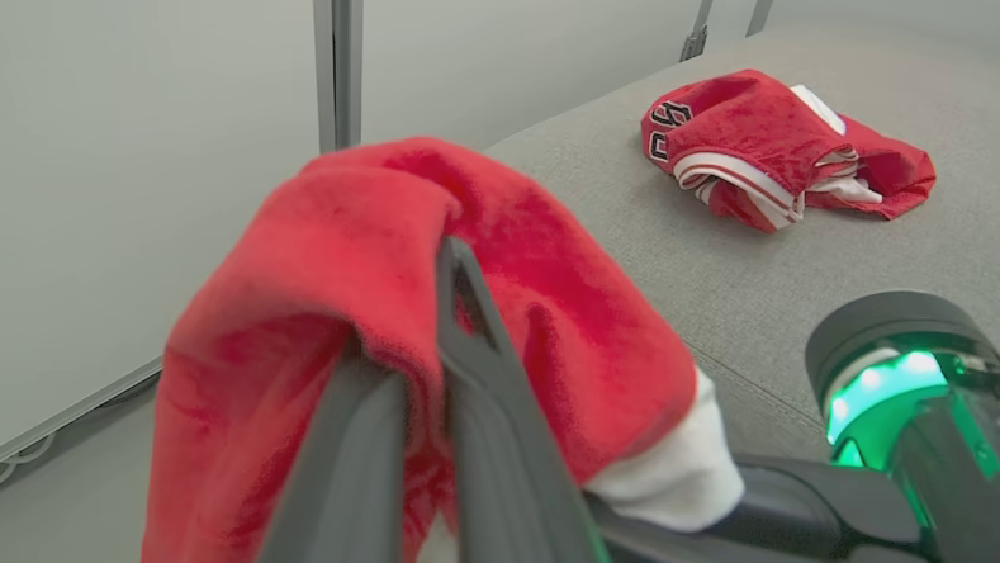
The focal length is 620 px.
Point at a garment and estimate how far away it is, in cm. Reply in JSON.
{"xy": [744, 136], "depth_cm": 44.5}
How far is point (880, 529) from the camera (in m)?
0.096
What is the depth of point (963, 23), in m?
1.093
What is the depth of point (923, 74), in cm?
82.2
